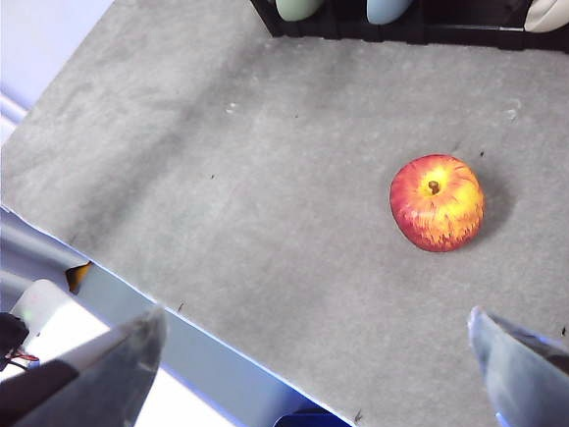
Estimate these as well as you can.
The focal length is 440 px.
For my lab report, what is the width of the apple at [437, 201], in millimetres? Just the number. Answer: 67
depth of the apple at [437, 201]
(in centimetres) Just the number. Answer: 32.3
